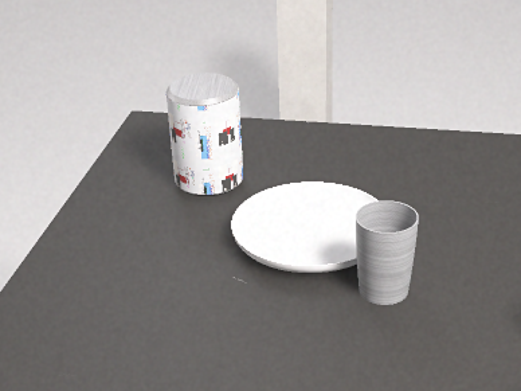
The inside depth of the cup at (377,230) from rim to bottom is 0.070 metres.
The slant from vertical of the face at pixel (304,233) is 90°.
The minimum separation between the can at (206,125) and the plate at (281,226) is 0.046 metres.
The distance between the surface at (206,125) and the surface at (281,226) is 0.127 metres.
